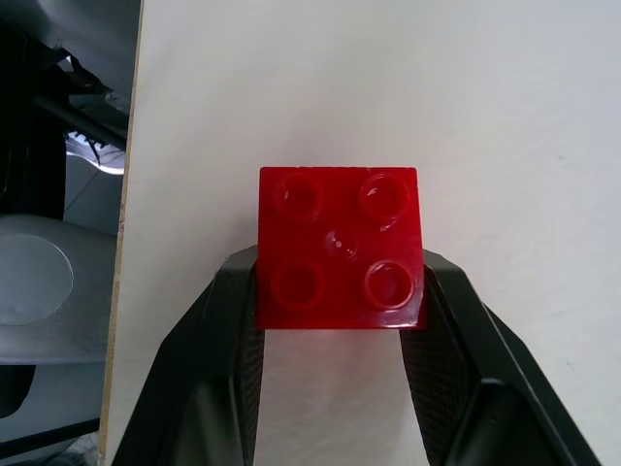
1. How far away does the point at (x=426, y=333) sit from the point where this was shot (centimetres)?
7.6
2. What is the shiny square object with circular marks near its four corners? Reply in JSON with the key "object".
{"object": "toy block"}
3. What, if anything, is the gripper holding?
The gripper is holding a red block between its two fingers.
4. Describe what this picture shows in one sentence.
A black two-fingered gripper holds a red block over a pale flat surface, with the floor and some gray and black equipment visible past the edge on the left.
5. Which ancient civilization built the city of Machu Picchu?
The Inca civilization built Machu Picchu.
